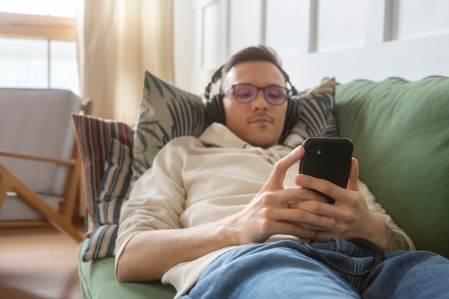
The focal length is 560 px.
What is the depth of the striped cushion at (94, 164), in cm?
176.4
